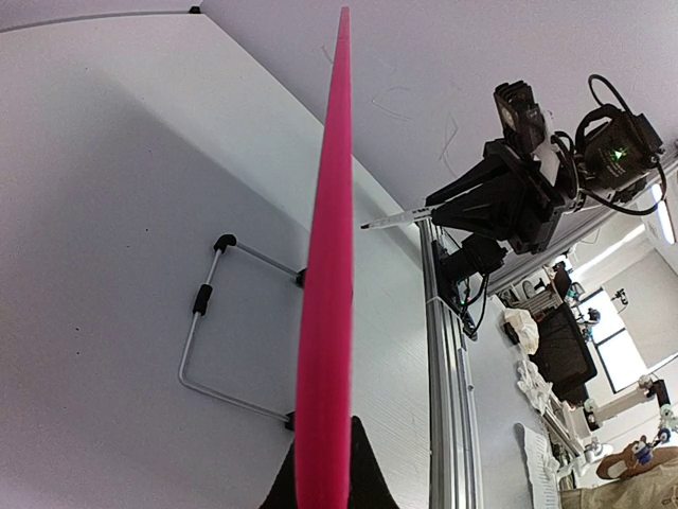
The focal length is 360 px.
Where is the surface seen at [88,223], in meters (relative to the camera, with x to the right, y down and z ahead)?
(-0.187, -0.020, 0.238)

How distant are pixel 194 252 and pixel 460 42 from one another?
0.665 m

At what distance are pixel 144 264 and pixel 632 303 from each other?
18.701 feet

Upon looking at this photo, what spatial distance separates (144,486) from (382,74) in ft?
2.525

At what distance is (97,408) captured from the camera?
17.6 centimetres

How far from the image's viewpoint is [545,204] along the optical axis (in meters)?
0.264

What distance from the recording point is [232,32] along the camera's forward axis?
694mm

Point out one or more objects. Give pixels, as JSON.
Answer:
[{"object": "wire stand", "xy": [202, 299]}]

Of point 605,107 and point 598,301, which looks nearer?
point 605,107

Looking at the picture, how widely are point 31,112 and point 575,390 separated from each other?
2.111 meters

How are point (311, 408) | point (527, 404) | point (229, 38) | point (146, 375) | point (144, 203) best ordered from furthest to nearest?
1. point (527, 404)
2. point (229, 38)
3. point (144, 203)
4. point (146, 375)
5. point (311, 408)

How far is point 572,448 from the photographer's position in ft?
2.765

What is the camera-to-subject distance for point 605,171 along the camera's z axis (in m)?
0.248

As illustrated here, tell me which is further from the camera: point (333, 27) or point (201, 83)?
point (333, 27)

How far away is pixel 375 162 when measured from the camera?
2.639 ft

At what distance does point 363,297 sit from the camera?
0.477 meters

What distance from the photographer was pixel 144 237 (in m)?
0.275

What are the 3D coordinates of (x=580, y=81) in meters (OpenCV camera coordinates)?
(0.548, -0.364, 0.597)
